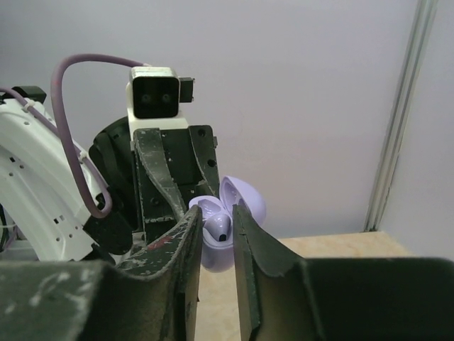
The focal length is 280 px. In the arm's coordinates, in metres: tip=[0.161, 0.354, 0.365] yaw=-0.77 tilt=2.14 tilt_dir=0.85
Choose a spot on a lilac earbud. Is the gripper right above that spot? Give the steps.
Lilac earbud: pixel (218, 227)
Going straight down, the gripper lands at: (219, 218)
Gap right in the picture ≈ -0.001 m
Gap up in the picture ≈ -0.004 m
Picture right, in the arm's axes = (cos(yaw), sin(yaw)) = (cos(-0.77), sin(-0.77)) = (0.718, -0.696)
Picture up, in the arm's axes = (-sin(yaw), cos(yaw)) = (0.696, 0.718)
Move = gap right * picture right + gap up * picture up = -0.001 * (0.718, -0.696) + (-0.004) * (0.696, 0.718) = (-0.004, -0.002) m
Target = tip + move = (0.161, 0.354) + (-0.004, -0.002) = (0.157, 0.352) m
Length of the move = sqrt((-0.004)^2 + (-0.002)^2) = 0.004 m
Lined up (within 0.02 m)? 0.004 < 0.02, so yes
